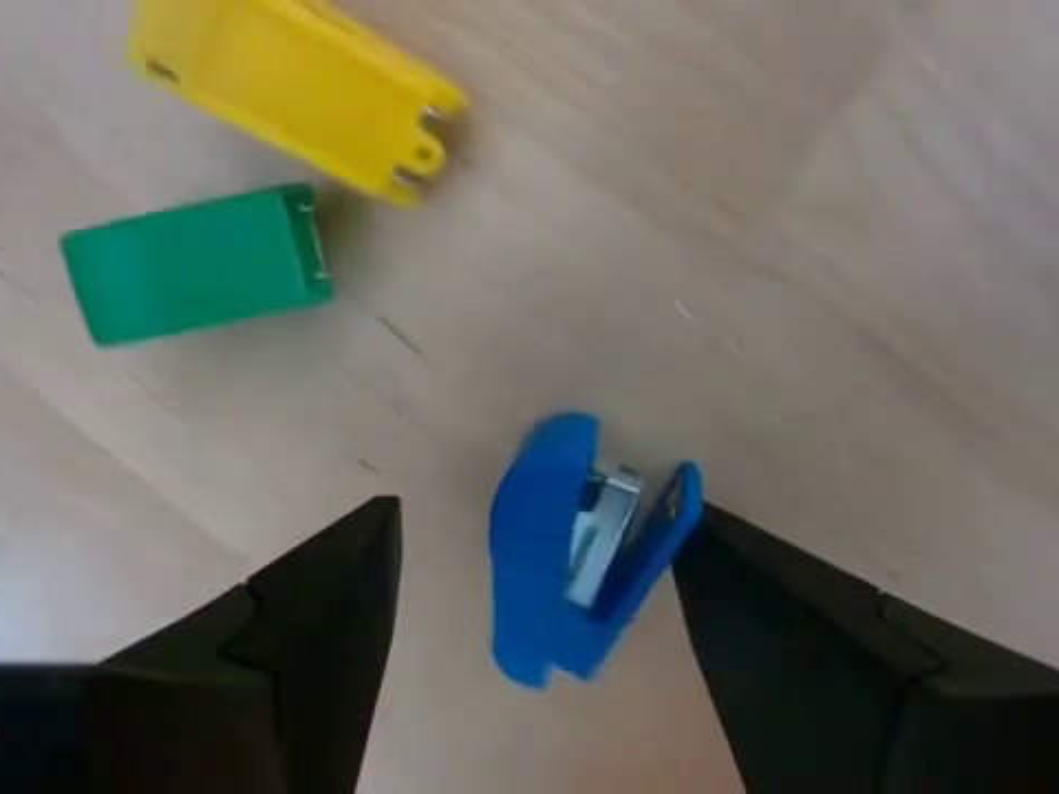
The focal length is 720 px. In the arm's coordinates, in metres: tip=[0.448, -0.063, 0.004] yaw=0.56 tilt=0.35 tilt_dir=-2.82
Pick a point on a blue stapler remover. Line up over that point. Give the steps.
Blue stapler remover: pixel (579, 561)
Going straight down, the gripper lands at: (535, 529)
Offset right in the image ≈ 0.008 m
Offset up in the image ≈ -0.003 m
Image right, in the arm's axes = (cos(yaw), sin(yaw)) = (cos(0.56), sin(0.56)) = (0.847, 0.531)
Image up, in the arm's axes = (-sin(yaw), cos(yaw)) = (-0.531, 0.847)
Move = offset right * image right + offset up * image up = 0.008 * (0.847, 0.531) + (-0.003) * (-0.531, 0.847) = (0.008, 0.002) m
Target = tip + move = (0.448, -0.063) + (0.008, 0.002) = (0.456, -0.061) m
Distance to move = sqrt(0.008^2 + 0.002^2) = 0.008 m
Lined up already (within 0.02 m)? 0.008 < 0.02, so yes
